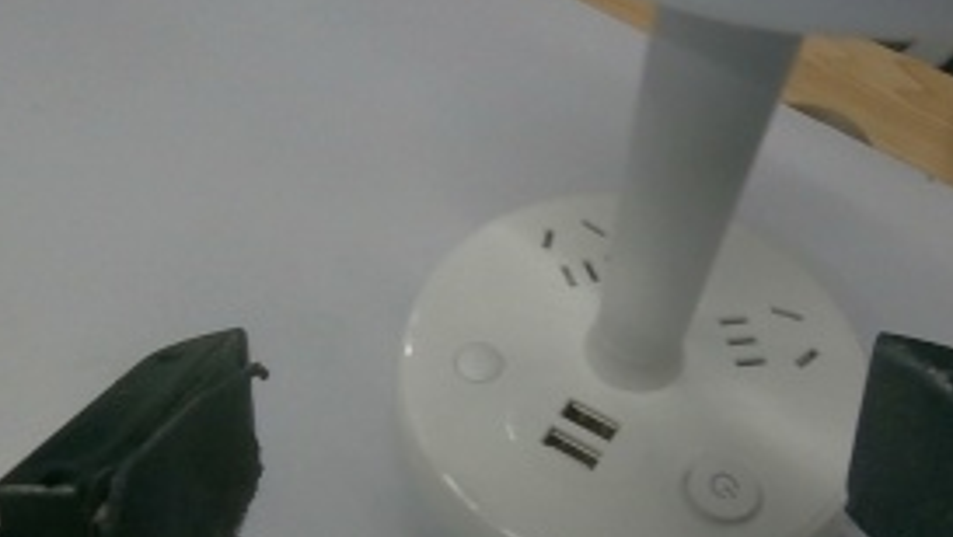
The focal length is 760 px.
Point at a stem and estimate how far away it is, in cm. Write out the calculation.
Position in the image: (682, 176)
Endpoints: (626, 180), (730, 219)
Span in pixels = sqrt((730 - 626)**2 + (219 - 180)**2) = 111 px
Real span ~ 2.1 cm
Depth = focal length * real span / span in pixels = 760 * 2.1 / 111 = 14.4 cm
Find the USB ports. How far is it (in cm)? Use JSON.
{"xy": [577, 434], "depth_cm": 17.5}
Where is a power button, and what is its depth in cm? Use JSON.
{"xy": [724, 493], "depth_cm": 16.6}
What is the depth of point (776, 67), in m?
0.12
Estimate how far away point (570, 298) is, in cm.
19.9
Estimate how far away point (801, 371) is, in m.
0.19
